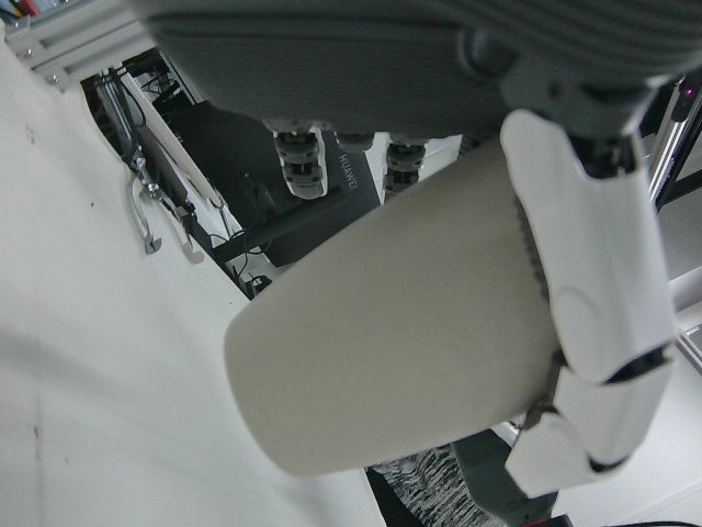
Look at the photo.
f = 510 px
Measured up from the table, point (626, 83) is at 0.235 meters.
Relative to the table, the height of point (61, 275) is 0.000 meters.
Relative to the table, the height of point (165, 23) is 0.186 meters.
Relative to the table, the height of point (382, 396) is 0.190 meters.
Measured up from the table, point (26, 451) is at 0.000 meters.
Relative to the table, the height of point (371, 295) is 0.197 meters.
